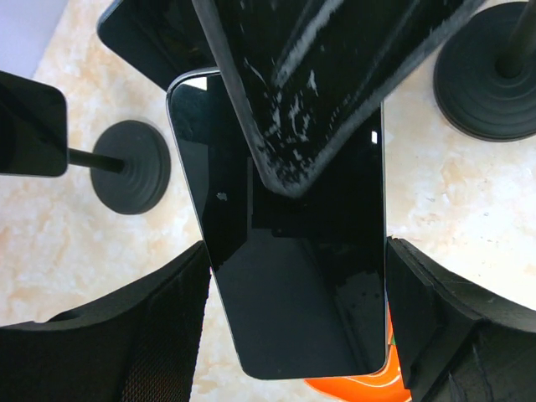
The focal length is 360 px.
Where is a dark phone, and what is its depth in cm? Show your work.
Position in the image: (5, 129)
Endpoints: (1, 173), (7, 73)
Apparent size = √((7 − 1)² + (173 − 73)²) = 100 px
Actual size ≈ 7.0 cm
Depth = focal length × actual size ÷ apparent size = 360 × 7.0 ÷ 100 = 25.2 cm
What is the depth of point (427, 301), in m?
0.103
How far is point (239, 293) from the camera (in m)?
0.147
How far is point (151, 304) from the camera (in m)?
0.083
